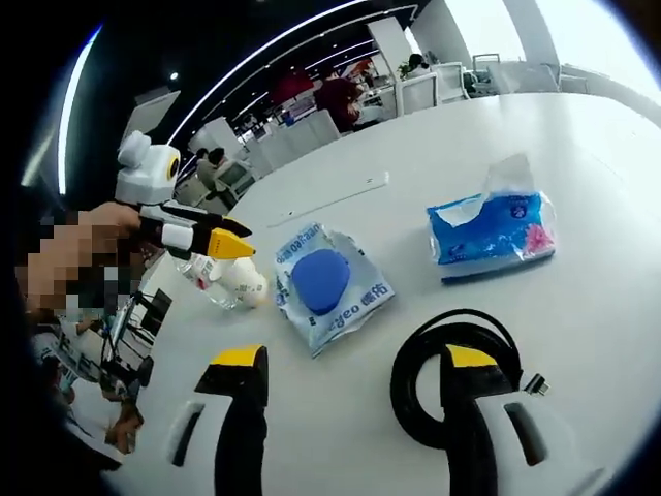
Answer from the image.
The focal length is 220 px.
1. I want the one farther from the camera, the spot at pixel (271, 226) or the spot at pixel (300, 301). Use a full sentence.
Of the spot at pixel (271, 226) and the spot at pixel (300, 301), the camera is farther from the spot at pixel (271, 226).
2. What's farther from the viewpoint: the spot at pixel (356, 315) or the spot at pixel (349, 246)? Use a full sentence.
In terms of distance to the camera, between the spot at pixel (356, 315) and the spot at pixel (349, 246) the larger belongs to the spot at pixel (349, 246).
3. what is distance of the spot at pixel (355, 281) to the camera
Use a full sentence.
In this image, the depth of the spot at pixel (355, 281) is roughly 25 cm.
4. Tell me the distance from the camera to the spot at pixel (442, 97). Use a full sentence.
In this image, the depth of the spot at pixel (442, 97) is roughly 163 cm.
